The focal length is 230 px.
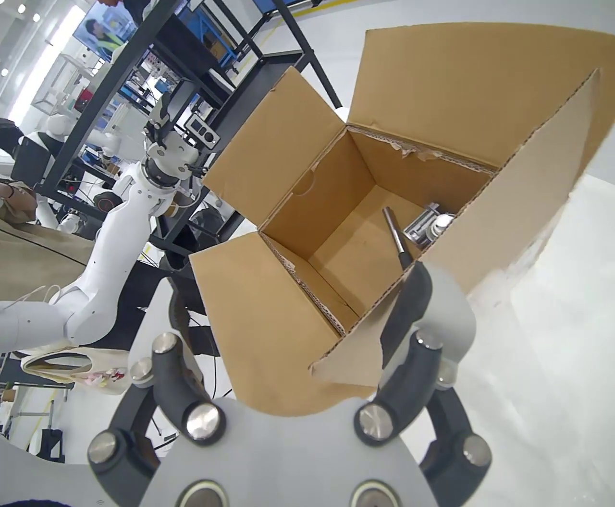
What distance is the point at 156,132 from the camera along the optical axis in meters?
0.349

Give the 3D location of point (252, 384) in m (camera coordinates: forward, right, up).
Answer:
(0.234, -0.048, -0.129)

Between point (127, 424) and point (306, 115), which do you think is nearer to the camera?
point (127, 424)

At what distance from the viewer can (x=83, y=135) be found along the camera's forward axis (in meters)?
0.547

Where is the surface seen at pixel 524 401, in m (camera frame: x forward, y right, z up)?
(0.253, 0.265, -0.170)

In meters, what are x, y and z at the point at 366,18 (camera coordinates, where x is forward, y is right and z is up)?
(1.844, 0.582, 2.044)

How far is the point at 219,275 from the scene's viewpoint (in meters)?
0.332

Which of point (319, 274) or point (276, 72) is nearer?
point (319, 274)

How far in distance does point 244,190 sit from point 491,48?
0.343 m

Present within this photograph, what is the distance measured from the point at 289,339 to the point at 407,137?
283mm

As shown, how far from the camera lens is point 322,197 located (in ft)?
1.380

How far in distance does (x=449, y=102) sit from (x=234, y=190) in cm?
31.5

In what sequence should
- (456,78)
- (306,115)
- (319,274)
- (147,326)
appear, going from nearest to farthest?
(147,326), (456,78), (306,115), (319,274)

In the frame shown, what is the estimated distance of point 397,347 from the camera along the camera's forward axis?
0.083m

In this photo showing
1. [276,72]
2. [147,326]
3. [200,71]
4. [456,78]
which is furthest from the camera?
[200,71]

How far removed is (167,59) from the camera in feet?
3.821

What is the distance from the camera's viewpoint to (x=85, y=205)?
0.602m

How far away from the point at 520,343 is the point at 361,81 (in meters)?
0.404

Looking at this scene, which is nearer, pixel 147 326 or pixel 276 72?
pixel 147 326

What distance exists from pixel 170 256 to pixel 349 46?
217.2cm

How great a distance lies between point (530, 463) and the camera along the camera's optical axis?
0.756ft

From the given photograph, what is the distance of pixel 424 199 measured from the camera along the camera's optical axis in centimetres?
36.3

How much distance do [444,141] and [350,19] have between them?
272.2 centimetres
